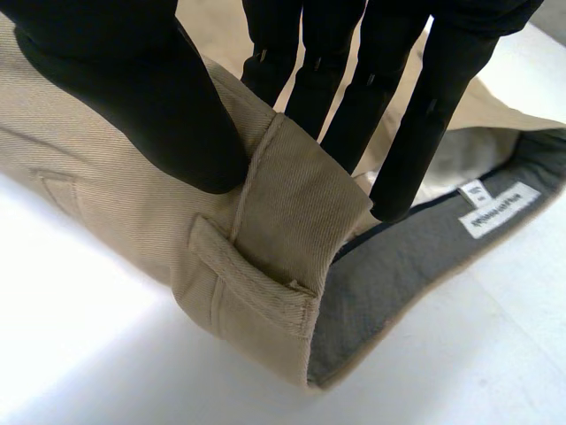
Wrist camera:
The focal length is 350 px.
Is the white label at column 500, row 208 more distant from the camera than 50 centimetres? no
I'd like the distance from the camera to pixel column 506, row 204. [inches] Roughly 10.2 inches from the viewpoint.
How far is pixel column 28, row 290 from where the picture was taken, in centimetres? About 15.0 centimetres.
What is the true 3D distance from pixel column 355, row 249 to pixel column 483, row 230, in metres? Approximately 0.104 metres.
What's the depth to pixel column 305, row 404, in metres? 0.153 metres from the camera.
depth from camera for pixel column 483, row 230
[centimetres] About 23.8 centimetres from the camera.
